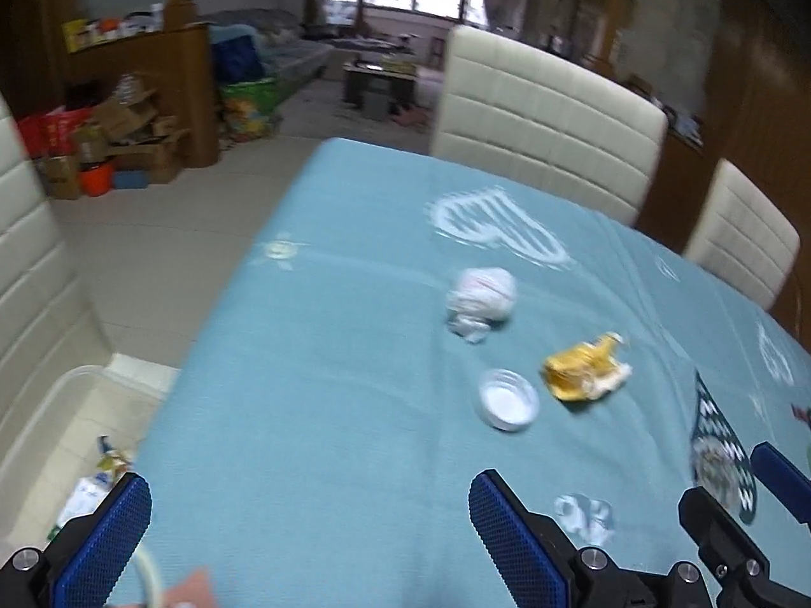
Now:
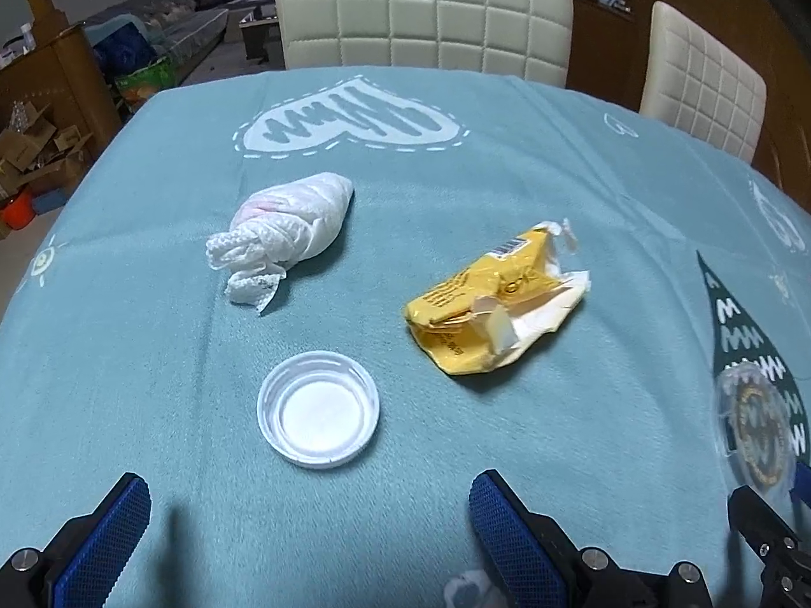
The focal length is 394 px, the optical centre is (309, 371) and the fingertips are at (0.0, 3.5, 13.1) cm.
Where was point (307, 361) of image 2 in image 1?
[499, 374]
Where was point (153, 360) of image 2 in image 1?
[399, 352]
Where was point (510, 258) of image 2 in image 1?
[594, 348]
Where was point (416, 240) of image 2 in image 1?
[544, 325]
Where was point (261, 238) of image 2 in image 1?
[486, 302]
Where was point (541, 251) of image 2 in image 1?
[609, 348]
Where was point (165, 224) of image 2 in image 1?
[385, 261]
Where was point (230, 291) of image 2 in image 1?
[459, 325]
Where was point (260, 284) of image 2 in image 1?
[476, 326]
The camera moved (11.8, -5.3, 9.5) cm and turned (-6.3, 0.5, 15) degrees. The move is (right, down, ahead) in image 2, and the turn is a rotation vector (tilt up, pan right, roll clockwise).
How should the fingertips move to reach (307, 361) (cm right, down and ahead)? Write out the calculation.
In image 1: (499, 374)
Lens distortion: too large to triangulate
Depth by eye ≈ 14.4 cm
Right of the camera = (x - centre x) * depth / focal length = (307 - 309) * 14.4 / 394 = -0.1 cm
Down from the camera = (y - centre y) * depth / focal length = (361 - 371) * 14.4 / 394 = -0.4 cm
From the fingertips = (right, down, depth) - fingertips = (-0.1, -0.4, 14.4) - (0.0, 3.5, 13.1) = (-0.1, -3.9, 1.3) cm
If I closed now, would that point be between the fingertips? no
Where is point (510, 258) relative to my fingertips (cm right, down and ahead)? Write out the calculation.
In image 1: (594, 348)
Lens distortion: too large to triangulate
Depth by eye ≈ 13.7 cm
Right of the camera ≈ 8.0 cm
Down from the camera ≈ -4.5 cm
From the fingertips = (right, down, depth) - fingertips = (8.0, -4.5, 13.7) - (0.0, 3.5, 13.1) = (8.0, -8.0, 0.6) cm
If I closed now, would that point be between the fingertips? no
